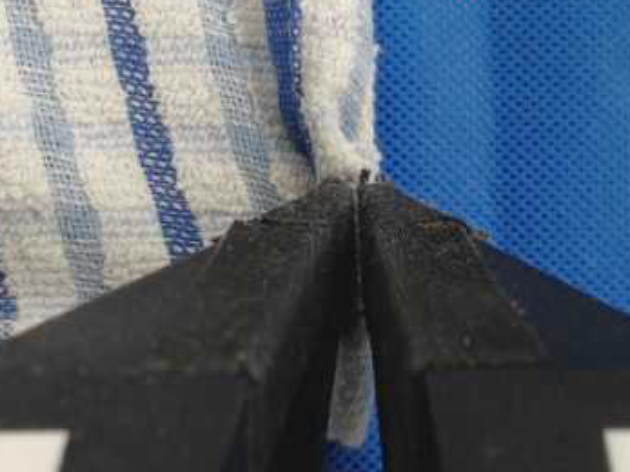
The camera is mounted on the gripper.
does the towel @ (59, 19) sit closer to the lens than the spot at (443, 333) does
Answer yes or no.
No.
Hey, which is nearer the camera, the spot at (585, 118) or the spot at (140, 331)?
spot at (140, 331)
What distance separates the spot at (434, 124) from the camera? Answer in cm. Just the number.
16.6
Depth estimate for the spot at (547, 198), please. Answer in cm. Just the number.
16.8
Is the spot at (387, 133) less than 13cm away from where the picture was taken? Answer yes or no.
No.
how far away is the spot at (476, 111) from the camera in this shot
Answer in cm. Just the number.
16.7
